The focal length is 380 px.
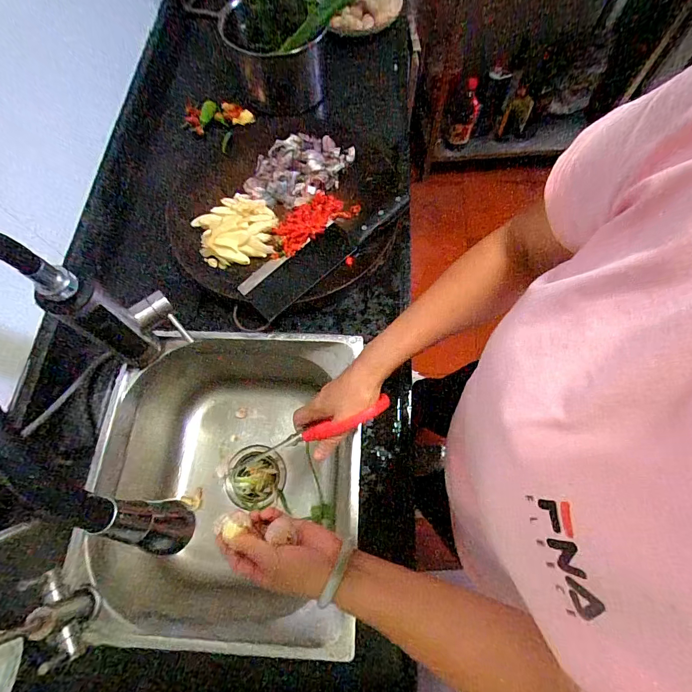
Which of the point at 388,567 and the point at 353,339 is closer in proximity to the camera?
the point at 388,567

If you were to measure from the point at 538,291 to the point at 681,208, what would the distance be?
0.305 ft

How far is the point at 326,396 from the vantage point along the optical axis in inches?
17.67

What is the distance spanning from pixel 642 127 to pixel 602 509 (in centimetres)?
24.1

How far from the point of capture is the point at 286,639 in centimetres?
45.7

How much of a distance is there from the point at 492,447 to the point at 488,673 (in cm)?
18.2

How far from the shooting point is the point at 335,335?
0.590 metres

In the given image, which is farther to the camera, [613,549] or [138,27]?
[138,27]

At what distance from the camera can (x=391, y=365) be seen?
42.1 cm

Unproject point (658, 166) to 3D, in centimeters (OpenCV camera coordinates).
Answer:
(17.7, -10.2, 21.7)

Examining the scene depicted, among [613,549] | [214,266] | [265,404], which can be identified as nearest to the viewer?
[613,549]

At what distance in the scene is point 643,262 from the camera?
8.26 inches

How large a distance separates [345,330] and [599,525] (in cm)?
44.4

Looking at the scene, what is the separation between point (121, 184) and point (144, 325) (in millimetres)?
332

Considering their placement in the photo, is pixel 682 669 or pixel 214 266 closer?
pixel 682 669

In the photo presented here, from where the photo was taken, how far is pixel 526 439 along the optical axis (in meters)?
0.241

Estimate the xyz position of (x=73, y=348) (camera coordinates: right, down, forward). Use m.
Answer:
(-0.393, 0.004, 0.553)

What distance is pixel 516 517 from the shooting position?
0.790ft

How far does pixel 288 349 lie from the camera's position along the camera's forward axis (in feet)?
2.001

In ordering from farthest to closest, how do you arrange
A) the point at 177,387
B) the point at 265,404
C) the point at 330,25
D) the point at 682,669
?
the point at 330,25 → the point at 265,404 → the point at 177,387 → the point at 682,669

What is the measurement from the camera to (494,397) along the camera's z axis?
0.958 ft

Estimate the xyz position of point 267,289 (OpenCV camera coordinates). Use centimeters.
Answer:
(-12.0, -8.6, 58.6)

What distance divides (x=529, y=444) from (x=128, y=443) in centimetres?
56.5
